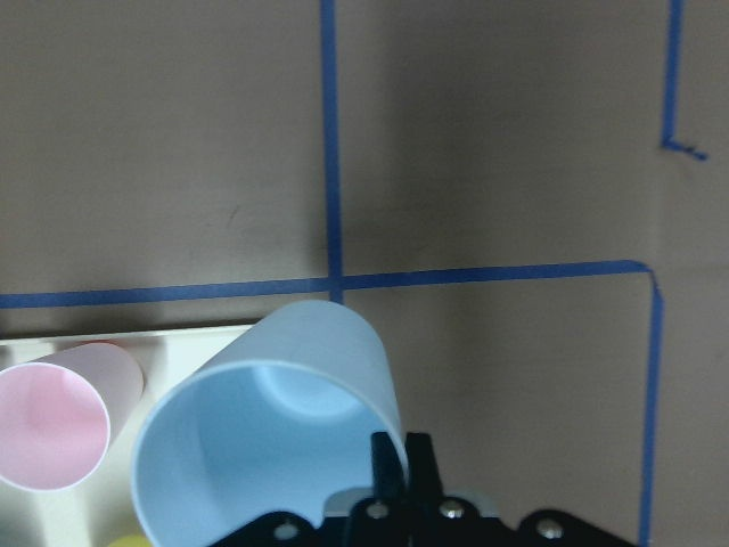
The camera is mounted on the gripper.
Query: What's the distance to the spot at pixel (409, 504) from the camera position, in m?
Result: 0.124
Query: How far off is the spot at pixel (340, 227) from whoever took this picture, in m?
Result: 0.372
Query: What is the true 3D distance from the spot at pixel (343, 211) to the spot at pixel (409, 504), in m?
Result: 0.267
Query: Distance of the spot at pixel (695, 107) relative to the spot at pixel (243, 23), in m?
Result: 0.321
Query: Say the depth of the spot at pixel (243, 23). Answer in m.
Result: 0.348
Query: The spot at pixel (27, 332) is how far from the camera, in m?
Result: 0.367
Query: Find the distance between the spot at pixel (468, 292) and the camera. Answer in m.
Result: 0.385
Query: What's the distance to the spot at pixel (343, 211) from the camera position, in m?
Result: 0.371
